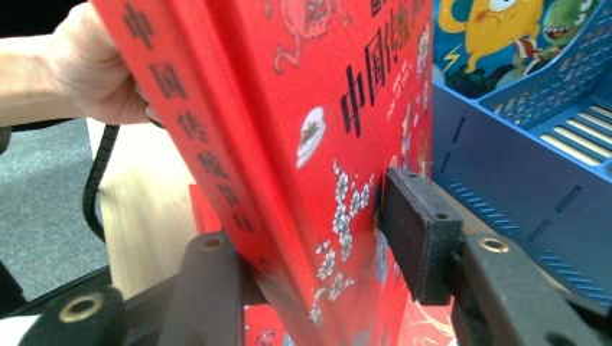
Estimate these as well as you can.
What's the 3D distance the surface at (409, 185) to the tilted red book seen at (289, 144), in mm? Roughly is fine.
43

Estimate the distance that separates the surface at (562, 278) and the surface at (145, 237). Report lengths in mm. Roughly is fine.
315

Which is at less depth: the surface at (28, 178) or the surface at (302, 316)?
surface at (302, 316)

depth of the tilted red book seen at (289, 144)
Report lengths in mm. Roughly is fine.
61

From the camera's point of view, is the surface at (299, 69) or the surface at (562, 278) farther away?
surface at (562, 278)

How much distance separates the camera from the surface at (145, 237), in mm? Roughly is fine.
261

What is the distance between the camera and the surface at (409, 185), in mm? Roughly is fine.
88

